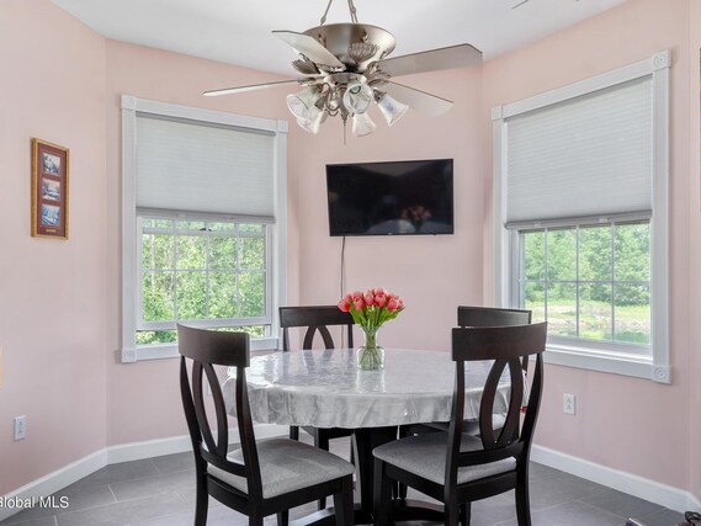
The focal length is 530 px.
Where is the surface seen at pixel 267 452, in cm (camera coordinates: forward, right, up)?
(209, -33, -75)

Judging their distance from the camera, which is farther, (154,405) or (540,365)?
(154,405)

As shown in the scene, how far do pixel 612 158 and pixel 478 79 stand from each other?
123 cm

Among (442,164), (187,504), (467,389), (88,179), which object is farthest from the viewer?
(442,164)

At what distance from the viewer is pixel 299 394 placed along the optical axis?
1847 mm

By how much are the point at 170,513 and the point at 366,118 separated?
2.17m

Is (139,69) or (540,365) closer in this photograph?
(540,365)

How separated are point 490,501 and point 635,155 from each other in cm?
207

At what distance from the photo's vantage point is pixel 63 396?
9.98 ft

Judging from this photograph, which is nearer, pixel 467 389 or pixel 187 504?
pixel 467 389

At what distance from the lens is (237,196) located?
12.7 ft

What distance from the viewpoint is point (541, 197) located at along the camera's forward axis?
3519mm

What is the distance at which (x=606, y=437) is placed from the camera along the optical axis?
3.11 m

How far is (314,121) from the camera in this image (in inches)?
90.3

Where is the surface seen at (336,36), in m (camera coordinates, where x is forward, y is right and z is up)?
(2.00, -0.05, 0.85)

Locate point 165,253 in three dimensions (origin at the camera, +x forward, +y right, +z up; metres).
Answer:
(3.69, -1.29, 0.07)

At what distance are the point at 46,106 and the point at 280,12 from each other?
4.71 ft

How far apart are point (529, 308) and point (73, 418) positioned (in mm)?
2998

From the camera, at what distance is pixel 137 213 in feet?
11.5

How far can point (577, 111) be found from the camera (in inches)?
131

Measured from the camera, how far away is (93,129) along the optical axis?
3321 millimetres

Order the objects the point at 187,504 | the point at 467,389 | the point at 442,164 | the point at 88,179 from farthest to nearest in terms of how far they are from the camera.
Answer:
the point at 442,164
the point at 88,179
the point at 187,504
the point at 467,389

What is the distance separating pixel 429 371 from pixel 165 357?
6.86 ft
